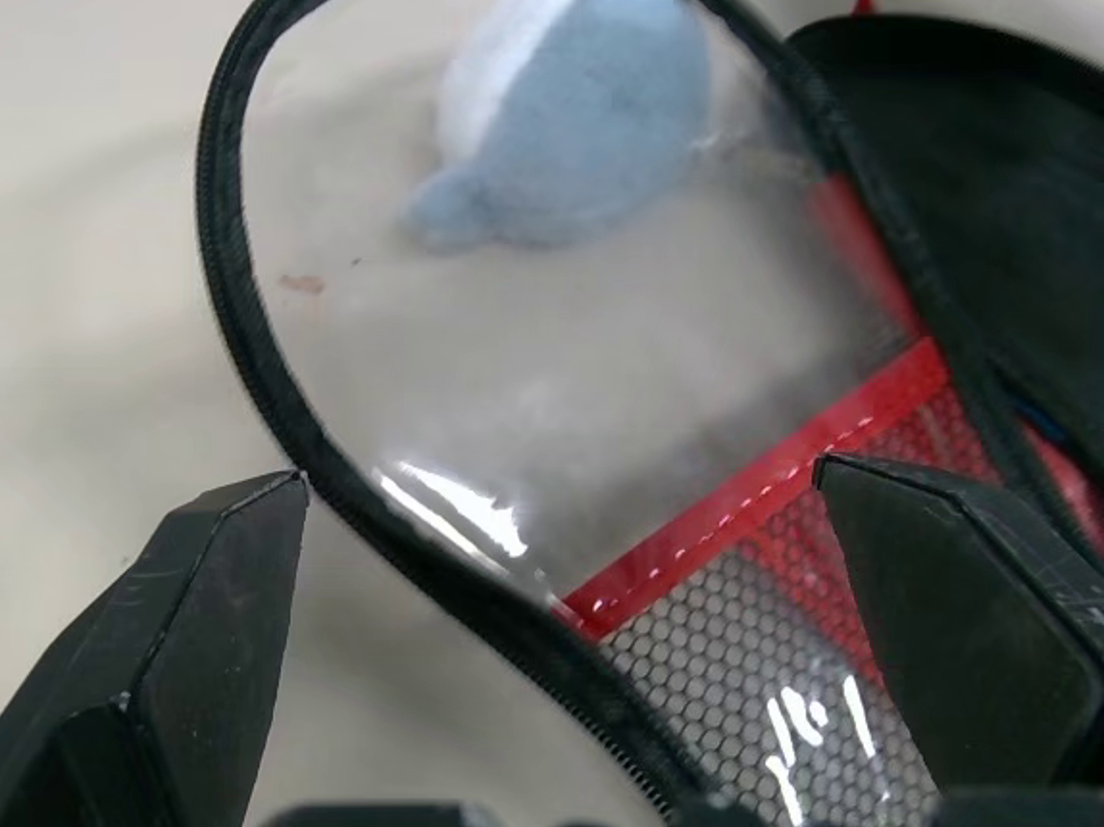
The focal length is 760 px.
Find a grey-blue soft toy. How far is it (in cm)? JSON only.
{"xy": [576, 95], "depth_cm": 18.2}
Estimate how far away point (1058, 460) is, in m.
0.176
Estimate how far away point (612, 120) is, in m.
0.187
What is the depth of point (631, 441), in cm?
19.1
